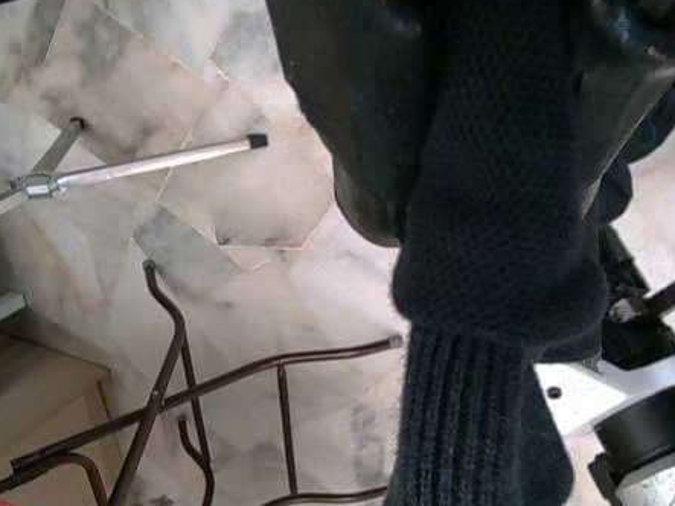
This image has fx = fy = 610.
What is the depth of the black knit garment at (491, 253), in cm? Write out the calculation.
Real size ≈ 2.1 cm
Edges: (403, 248), (595, 259)
Size in pixels = √((595 − 403)² + (259 − 248)²) = 192 px
Depth = focal length × real size / size in pixels = 610 × 2.1 / 192 = 6.7 cm
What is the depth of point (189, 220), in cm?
118.2
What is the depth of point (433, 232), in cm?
6.3
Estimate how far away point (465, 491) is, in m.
0.07
